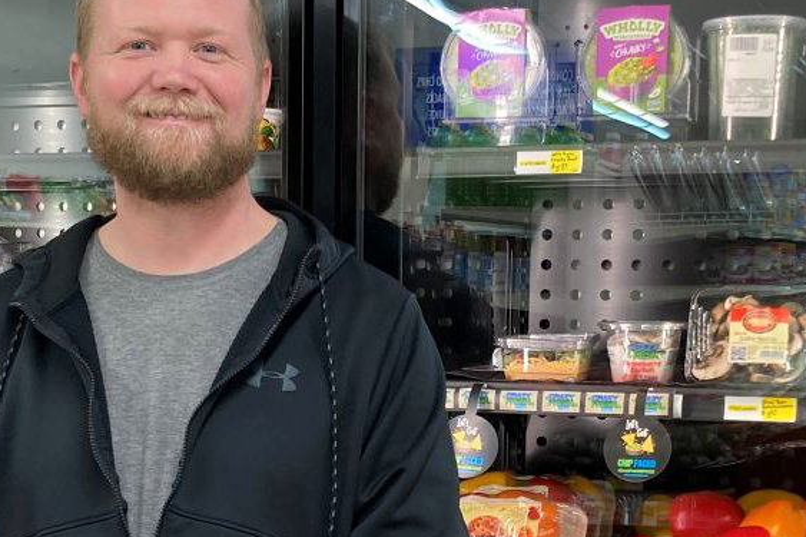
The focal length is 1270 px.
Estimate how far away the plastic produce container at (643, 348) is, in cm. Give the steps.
Edges: (605, 347), (681, 347)
Real size ≈ 11.8 cm
Apparent size = 681 - 605 = 76 px
Depth = focal length * real size / apparent size = 1270 * 11.8 / 76 = 197.2 cm
